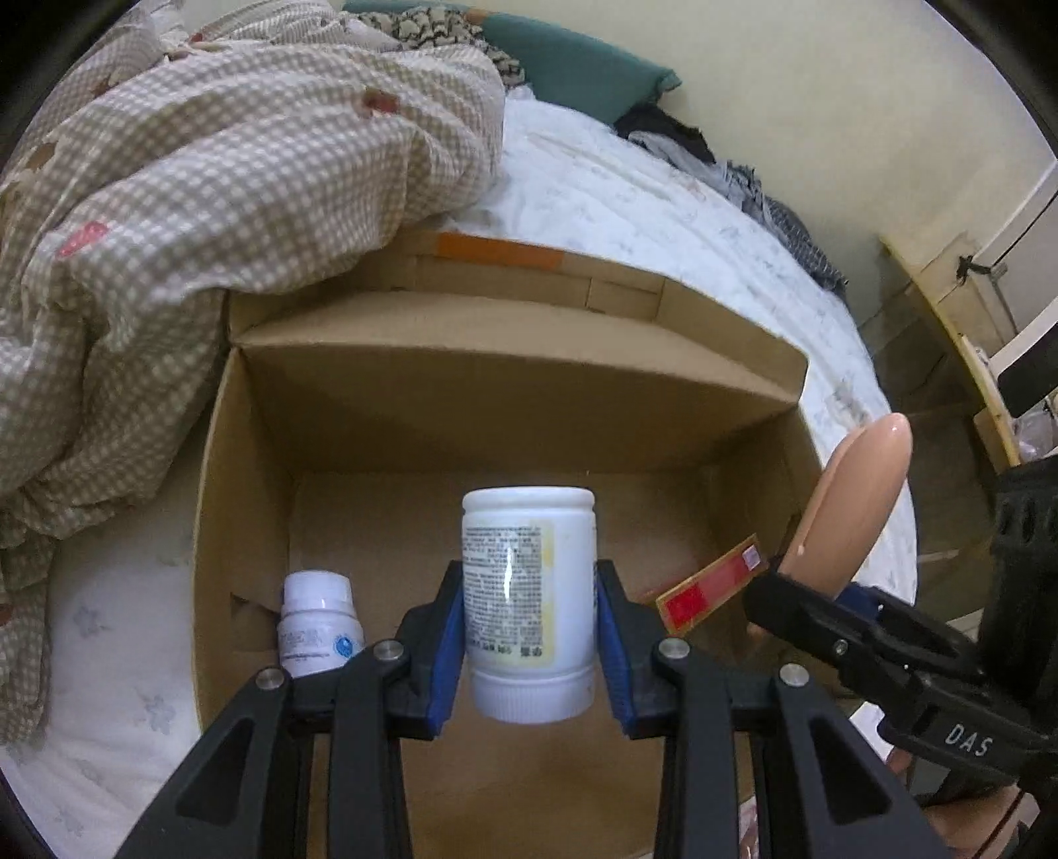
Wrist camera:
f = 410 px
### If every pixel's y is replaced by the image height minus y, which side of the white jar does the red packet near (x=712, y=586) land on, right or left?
Right.

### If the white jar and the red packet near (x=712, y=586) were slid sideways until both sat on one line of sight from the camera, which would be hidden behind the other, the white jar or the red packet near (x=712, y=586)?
The red packet.

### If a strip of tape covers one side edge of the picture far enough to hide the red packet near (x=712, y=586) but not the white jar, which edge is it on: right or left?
Right.

